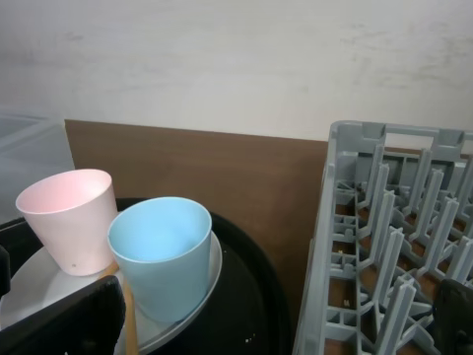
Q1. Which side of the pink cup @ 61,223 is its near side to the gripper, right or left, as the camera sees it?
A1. Right.

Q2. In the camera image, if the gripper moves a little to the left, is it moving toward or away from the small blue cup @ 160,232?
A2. Toward.

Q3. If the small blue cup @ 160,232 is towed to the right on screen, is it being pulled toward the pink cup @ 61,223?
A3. No.

